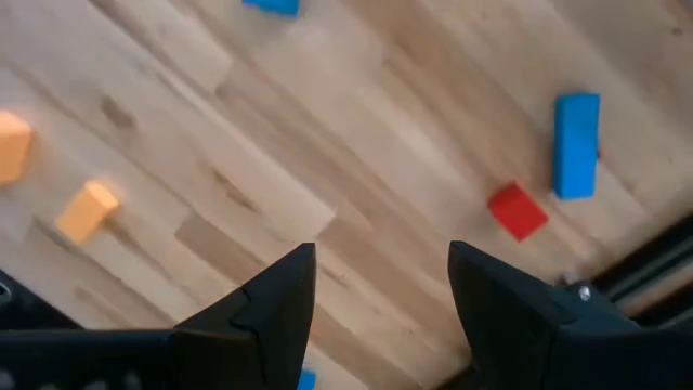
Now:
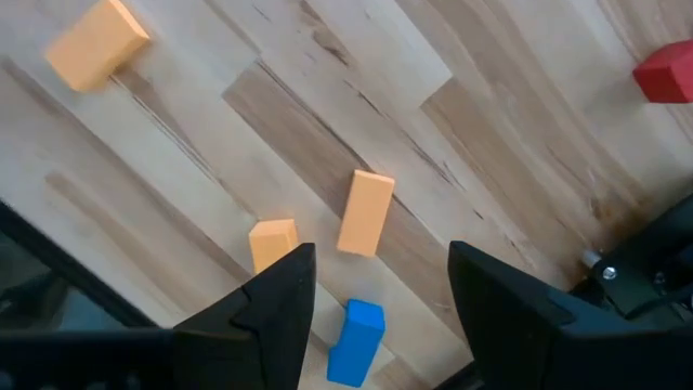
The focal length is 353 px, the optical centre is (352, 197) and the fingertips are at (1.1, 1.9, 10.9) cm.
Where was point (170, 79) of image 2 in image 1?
[138, 227]
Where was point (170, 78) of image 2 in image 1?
[138, 226]
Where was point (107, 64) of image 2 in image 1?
[96, 226]
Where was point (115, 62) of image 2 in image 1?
[102, 220]
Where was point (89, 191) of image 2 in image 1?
[102, 298]
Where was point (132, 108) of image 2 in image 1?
[118, 246]
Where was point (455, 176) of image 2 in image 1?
[353, 285]
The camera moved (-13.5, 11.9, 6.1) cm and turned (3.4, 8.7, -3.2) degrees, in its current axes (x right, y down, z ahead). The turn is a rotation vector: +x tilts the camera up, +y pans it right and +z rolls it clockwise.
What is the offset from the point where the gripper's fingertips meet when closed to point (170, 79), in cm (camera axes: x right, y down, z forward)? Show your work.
Match in image 1: (138, 227)
Lens distortion: small
Corrected for the turn = (138, 227) rotated by (-3.4, -8.7, 3.2) degrees = (53, 238)
Shift in y = 238 - 79 = 159 px
Pixels from centre = 238 - 197 = 41 px
Depth = (focal length * move down - pixels from centre * move ahead) / shift = (353 * 11.9 - 41 * 6.1) / 159 = (4200.7 - 250.1) / 159 = 3950.6 / 159 = 24.8 cm
Right of the camera ~ -12.9 cm
Down from the camera ~ -8.4 cm
From the fingertips = (right, down, depth) - fingertips = (-12.9, -8.4, 24.8) - (1.1, 1.9, 10.9) = (-14.0, -10.3, 13.9) cm
Between the fingers? no
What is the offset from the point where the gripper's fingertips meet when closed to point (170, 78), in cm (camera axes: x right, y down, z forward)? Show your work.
Match in image 1: (138, 226)
Lens distortion: small
Corrected for the turn = (138, 226) rotated by (-3.4, -8.7, 3.2) degrees = (53, 237)
Shift in y = 237 - 78 = 159 px
Pixels from centre = 237 - 197 = 40 px
Depth = (focal length * move down - pixels from centre * move ahead) / shift = (353 * 11.9 - 40 * 6.1) / 159 = (4200.7 - 244) / 159 = 3956.7 / 159 = 24.9 cm
Right of the camera ~ -13.0 cm
Down from the camera ~ -8.5 cm
From the fingertips = (right, down, depth) - fingertips = (-13.0, -8.5, 24.9) - (1.1, 1.9, 10.9) = (-14.1, -10.4, 14.0) cm
Between the fingers? no
